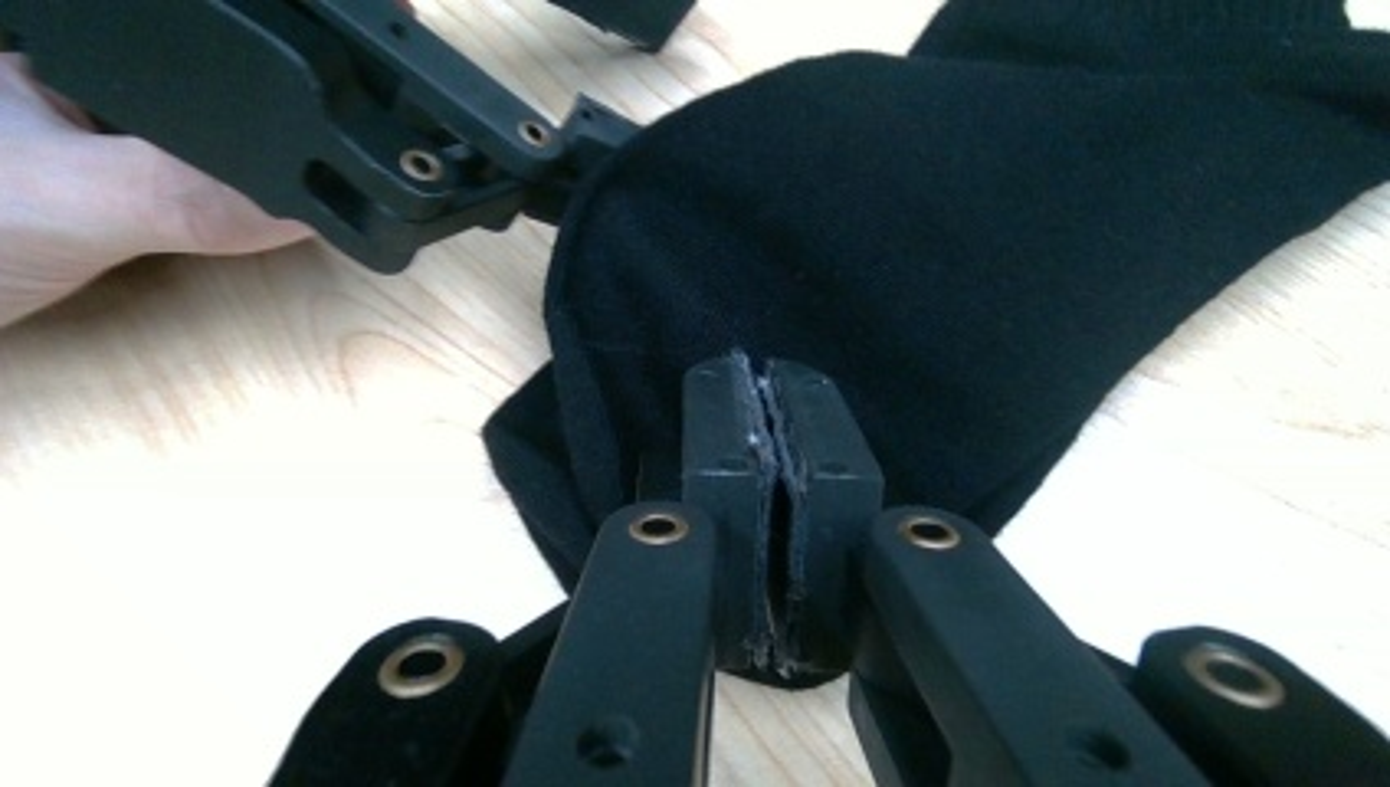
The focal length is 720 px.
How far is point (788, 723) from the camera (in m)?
0.115
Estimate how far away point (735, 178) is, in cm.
12.1
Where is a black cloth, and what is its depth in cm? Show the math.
Position in the image: (942, 221)
Edges: (548, 318), (1322, 222)
Size in pixels = √((1322 − 548)² + (318 − 222)²) = 780 px
Real size ≈ 14.3 cm
Depth = focal length × real size / size in pixels = 720 × 14.3 / 780 = 13.2 cm
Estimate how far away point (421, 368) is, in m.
0.151
